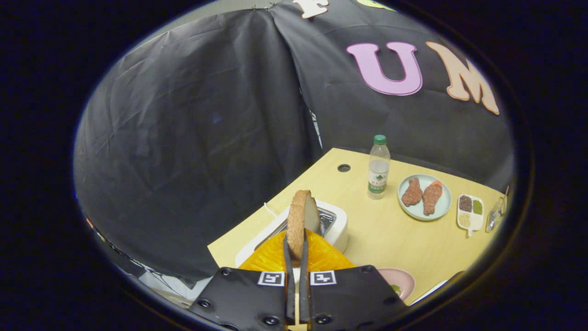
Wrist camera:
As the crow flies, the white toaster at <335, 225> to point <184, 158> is twenty-six inches.
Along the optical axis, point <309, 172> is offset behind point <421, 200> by thirteen inches.
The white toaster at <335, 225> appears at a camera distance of nine inches.
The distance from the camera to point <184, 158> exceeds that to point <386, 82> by three inches.
